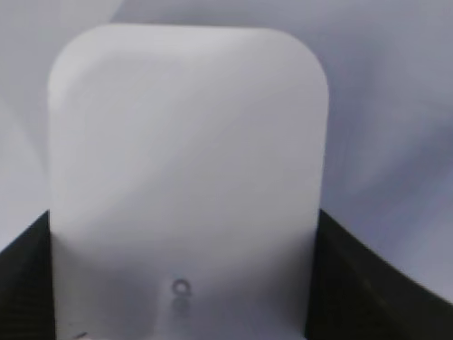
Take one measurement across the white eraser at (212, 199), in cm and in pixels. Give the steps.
True size: about 6.0 cm
Edge pixels: (51, 199), (319, 199)
Apparent size = 319 - 51 = 268 px
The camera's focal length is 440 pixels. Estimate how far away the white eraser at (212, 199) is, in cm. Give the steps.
Distance from the camera = focal length * true size / apparent size = 440 * 6.0 / 268 = 9.9 cm
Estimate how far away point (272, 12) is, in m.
0.129
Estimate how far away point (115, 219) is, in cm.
10.0
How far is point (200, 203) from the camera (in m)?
0.100
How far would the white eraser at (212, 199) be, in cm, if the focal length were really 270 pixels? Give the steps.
Distance from the camera = focal length * true size / apparent size = 270 * 6.0 / 268 = 6.0 cm
